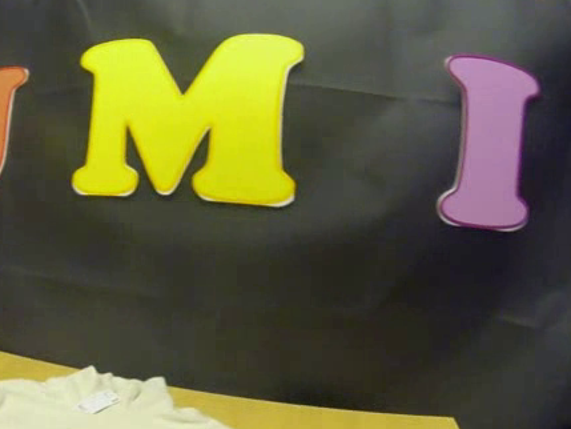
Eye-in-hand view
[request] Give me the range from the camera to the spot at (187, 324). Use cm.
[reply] 65.8
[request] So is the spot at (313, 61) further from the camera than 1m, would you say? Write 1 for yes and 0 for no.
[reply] 0
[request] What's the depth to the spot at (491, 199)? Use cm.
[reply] 62.6
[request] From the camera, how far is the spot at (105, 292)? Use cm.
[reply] 66.3
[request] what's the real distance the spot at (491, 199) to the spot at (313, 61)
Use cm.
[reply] 35.8
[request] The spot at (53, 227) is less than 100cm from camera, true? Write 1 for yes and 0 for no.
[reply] 1
